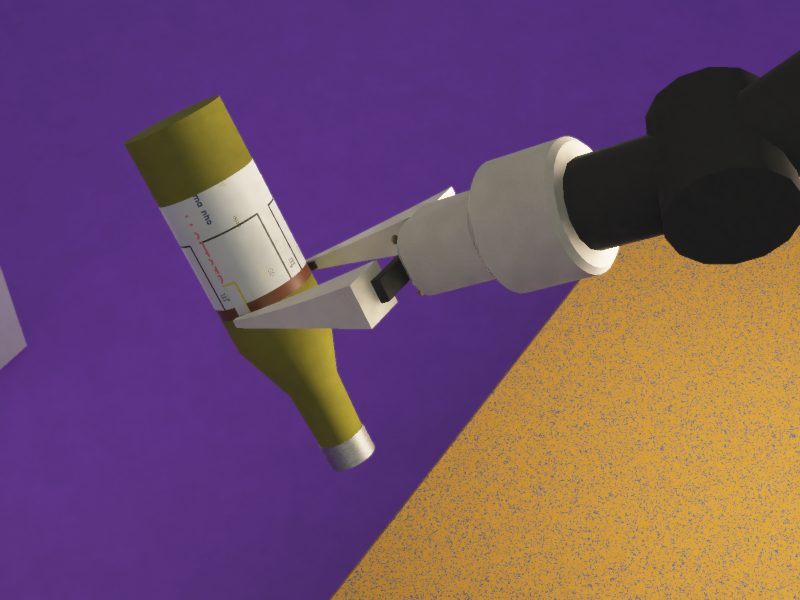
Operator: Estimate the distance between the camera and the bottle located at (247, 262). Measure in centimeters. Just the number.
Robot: 71.9
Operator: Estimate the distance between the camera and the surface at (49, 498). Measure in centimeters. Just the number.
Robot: 180.4
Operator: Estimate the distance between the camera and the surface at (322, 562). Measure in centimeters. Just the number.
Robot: 174.2
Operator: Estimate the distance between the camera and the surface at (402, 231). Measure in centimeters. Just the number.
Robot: 66.5
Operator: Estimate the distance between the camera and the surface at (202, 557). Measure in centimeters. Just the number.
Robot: 174.5
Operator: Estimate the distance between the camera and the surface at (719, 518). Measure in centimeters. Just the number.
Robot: 107.7
